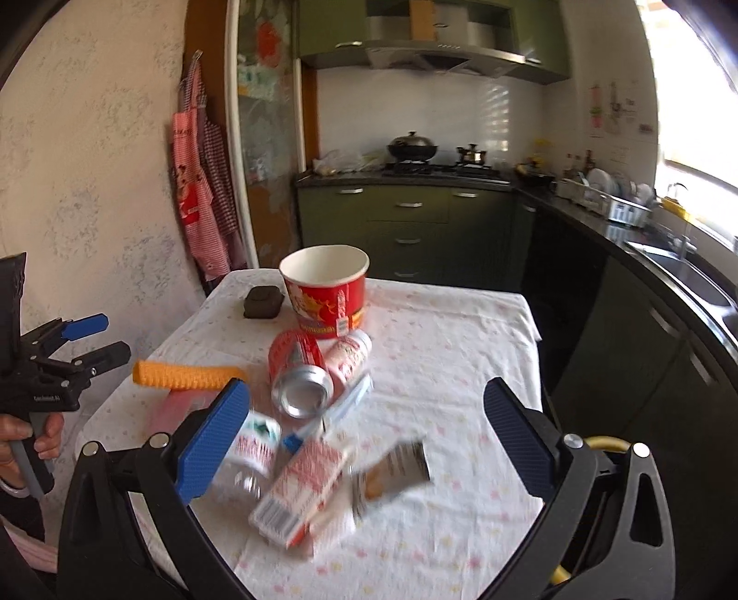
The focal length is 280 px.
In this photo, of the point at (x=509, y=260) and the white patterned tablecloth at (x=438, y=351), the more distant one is the point at (x=509, y=260).
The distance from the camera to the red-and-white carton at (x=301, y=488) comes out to 18.0 centimeters.
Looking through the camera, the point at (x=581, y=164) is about 115.8 centimeters away.
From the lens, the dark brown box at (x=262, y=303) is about 48.1 centimeters away.
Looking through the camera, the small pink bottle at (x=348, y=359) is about 33.4 centimeters away.
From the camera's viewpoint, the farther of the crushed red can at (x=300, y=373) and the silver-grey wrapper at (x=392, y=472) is the crushed red can.
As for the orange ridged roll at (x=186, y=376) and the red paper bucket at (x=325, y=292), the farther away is the red paper bucket.
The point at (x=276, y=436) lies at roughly 25.2 centimeters from the camera.
